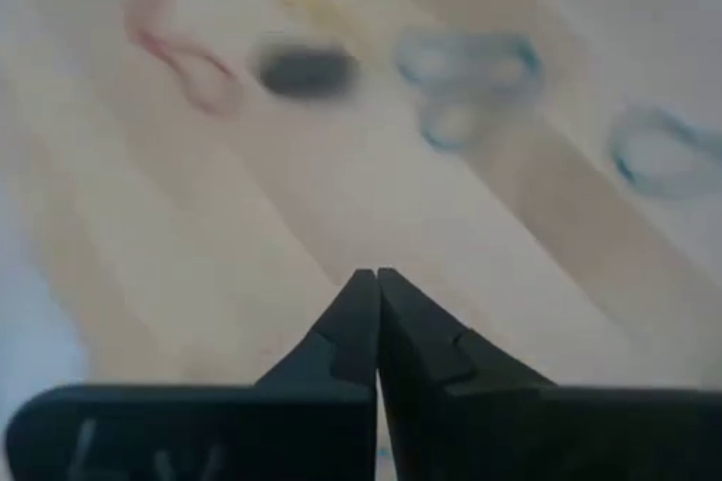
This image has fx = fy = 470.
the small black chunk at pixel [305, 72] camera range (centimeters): 27.3
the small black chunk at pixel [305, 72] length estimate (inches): 2.3
